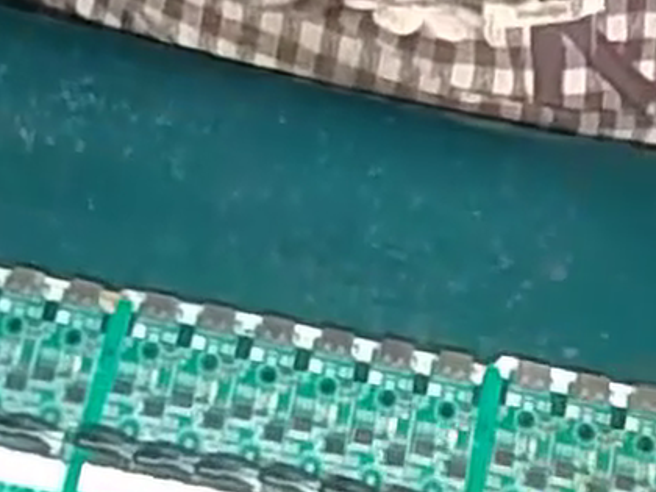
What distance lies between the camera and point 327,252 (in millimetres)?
329

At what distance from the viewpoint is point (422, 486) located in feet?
0.993

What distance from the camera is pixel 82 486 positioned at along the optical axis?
11.75 inches

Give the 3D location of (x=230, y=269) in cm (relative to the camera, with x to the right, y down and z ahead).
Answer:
(-2.7, 0.7, 32.7)

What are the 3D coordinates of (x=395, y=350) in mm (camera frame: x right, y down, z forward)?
(18, 28, 317)

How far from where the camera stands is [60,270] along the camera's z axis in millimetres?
324

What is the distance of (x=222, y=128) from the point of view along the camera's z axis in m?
0.341

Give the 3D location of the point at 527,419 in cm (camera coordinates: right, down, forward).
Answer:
(5.3, 4.6, 31.0)

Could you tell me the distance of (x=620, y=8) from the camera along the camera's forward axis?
1.243ft

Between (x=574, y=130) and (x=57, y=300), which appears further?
(x=574, y=130)

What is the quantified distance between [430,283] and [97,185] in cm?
9.7

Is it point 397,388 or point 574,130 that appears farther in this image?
point 574,130

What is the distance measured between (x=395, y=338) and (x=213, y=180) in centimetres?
6.9

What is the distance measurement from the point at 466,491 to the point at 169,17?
0.186 meters

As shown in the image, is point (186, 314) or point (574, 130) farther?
point (574, 130)

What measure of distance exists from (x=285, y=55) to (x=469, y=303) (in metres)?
0.112

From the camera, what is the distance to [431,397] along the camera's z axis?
31.1cm

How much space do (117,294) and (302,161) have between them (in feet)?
0.210

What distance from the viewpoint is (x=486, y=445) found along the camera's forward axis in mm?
307

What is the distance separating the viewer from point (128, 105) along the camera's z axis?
0.343m

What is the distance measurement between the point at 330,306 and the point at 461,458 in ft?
0.180
